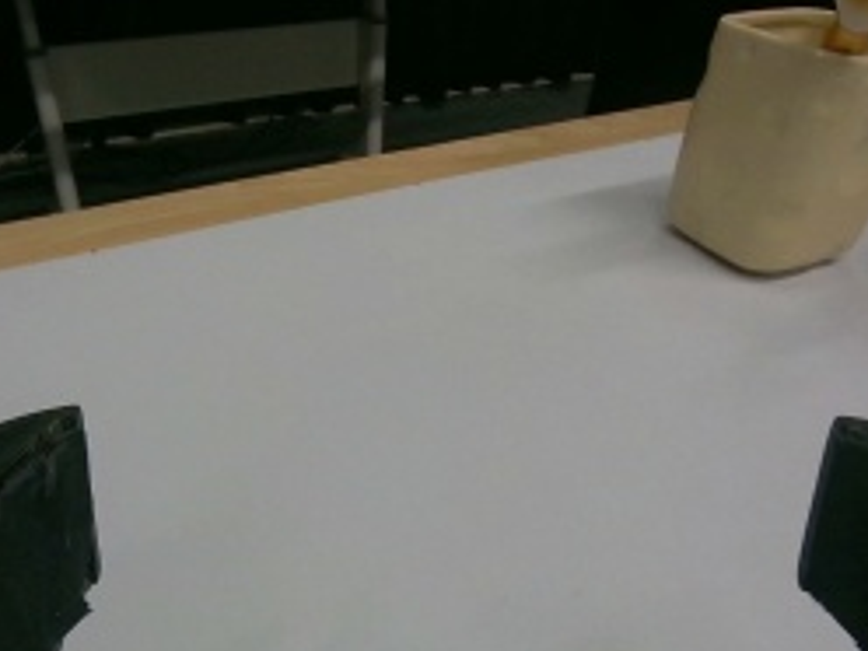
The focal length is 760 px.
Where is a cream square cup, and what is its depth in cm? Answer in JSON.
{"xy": [803, 117], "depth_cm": 34.4}
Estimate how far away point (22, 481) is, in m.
0.075
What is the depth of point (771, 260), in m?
0.387
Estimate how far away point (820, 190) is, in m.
0.363
